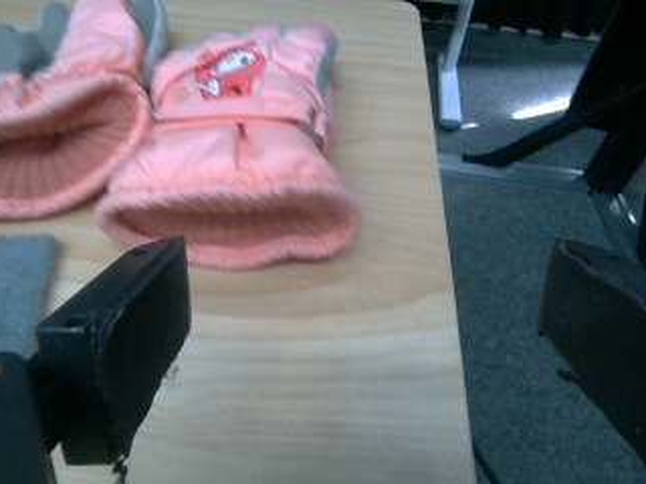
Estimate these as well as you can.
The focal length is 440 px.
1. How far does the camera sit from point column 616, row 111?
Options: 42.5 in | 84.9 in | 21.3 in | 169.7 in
42.5 in
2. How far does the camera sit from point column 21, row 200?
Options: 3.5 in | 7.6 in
7.6 in
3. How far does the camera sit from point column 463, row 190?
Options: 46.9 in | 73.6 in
46.9 in
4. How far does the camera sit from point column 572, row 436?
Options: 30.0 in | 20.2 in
30.0 in
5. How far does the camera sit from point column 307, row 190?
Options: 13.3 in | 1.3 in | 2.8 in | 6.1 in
6.1 in
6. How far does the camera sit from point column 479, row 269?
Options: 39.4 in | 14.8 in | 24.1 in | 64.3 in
39.4 in
